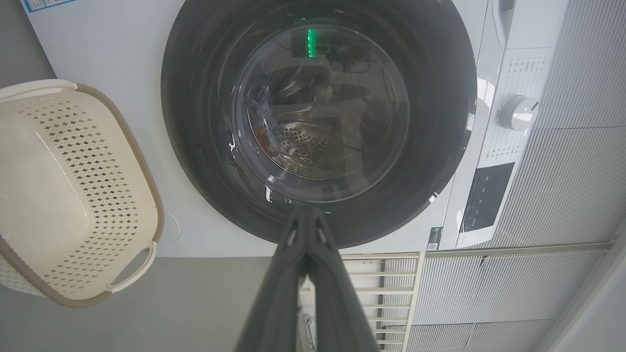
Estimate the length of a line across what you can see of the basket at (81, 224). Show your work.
Actual size ≈ 29.9 cm
Edge pixels: (81, 85), (81, 307)
Size in the image = 307 - 85 = 222 px
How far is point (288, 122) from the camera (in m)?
0.420
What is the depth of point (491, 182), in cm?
42.0
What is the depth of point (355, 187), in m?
0.439
